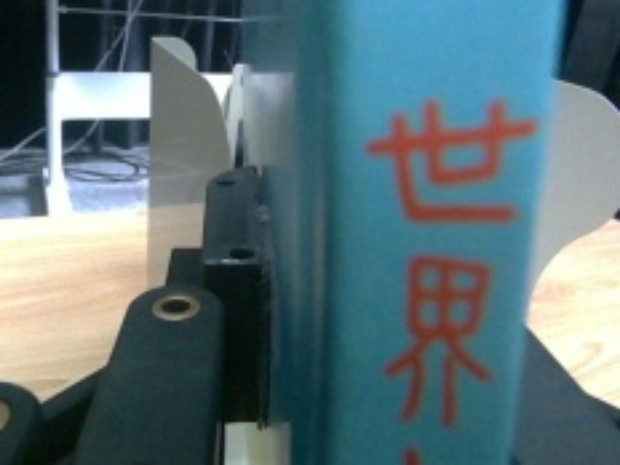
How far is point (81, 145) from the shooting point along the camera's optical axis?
203.1cm

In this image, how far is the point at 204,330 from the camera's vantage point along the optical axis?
7.1 centimetres

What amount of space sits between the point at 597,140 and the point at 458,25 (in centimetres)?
30.3

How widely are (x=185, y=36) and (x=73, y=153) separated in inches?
23.49

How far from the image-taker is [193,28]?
1977mm

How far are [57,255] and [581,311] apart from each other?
38.7 cm

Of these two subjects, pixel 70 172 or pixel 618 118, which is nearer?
pixel 618 118

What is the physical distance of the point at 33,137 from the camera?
1.838m

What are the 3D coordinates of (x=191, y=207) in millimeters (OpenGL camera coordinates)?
(-54, 11, -255)

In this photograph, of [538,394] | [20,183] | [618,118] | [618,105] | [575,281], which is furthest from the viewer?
[20,183]

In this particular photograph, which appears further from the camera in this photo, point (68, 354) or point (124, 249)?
point (124, 249)

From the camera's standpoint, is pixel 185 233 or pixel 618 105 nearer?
pixel 185 233

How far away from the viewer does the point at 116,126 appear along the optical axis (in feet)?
6.876

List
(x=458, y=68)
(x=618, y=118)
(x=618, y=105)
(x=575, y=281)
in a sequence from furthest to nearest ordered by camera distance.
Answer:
(x=618, y=105)
(x=575, y=281)
(x=618, y=118)
(x=458, y=68)

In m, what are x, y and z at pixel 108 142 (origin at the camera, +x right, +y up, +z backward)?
(-0.764, 0.338, -2.106)

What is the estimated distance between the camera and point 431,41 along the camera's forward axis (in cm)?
3.9

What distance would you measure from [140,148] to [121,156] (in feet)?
0.377

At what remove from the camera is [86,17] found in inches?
69.64

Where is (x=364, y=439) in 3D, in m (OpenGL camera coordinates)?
(0.004, -0.016, -0.048)

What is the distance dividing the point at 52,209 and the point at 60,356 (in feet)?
4.809

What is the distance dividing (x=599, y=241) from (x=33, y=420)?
606 millimetres

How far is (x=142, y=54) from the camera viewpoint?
76.07 inches

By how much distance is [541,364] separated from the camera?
71 mm
